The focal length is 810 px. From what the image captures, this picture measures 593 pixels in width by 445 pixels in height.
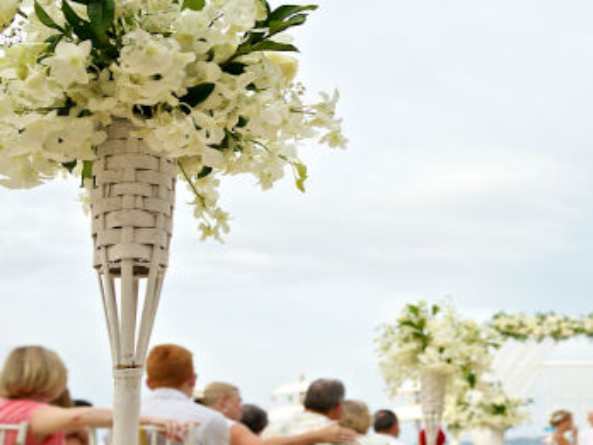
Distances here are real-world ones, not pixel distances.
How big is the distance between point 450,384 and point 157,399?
1687 mm

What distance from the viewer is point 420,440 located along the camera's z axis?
6223 millimetres

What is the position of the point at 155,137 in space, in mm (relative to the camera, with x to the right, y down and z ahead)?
(-265, -163, 1634)

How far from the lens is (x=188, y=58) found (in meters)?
1.58

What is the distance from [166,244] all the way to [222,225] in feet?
0.61

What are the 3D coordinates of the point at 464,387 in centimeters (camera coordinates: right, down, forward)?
(104, 102, 489)

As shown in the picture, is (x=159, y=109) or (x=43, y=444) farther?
(x=43, y=444)

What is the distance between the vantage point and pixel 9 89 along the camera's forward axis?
161 cm

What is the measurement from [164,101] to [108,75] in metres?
0.12

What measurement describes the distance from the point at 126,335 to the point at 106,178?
33 centimetres

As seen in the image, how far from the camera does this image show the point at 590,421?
9696mm

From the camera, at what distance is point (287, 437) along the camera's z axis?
5084mm

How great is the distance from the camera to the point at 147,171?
1.74 meters

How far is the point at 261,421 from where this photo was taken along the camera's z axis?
20.3 feet

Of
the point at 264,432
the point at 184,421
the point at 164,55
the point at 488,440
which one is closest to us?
the point at 164,55

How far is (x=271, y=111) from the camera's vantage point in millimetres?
1668

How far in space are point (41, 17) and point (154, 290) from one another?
1.89 ft

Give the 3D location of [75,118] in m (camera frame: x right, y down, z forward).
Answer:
(-0.42, -0.20, 1.65)

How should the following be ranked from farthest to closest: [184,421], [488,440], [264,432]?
[488,440]
[264,432]
[184,421]

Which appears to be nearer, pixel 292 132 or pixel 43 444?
pixel 292 132

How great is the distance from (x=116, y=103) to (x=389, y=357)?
11.3ft

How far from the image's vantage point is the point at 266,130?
5.65 feet

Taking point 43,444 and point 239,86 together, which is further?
point 43,444
